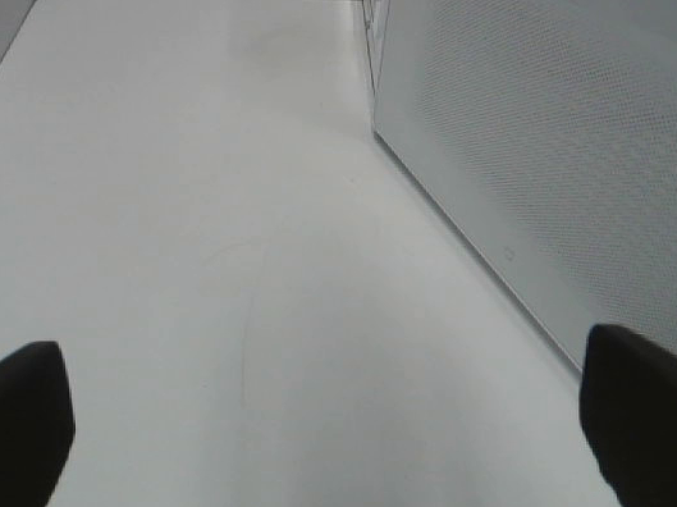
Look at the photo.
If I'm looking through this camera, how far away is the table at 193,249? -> about 453 mm
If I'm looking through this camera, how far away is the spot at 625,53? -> about 285 mm
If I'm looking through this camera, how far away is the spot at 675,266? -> about 304 mm
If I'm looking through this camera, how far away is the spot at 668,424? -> about 98 mm
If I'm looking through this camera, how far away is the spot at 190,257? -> about 448 mm
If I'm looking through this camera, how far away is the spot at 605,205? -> about 330 mm
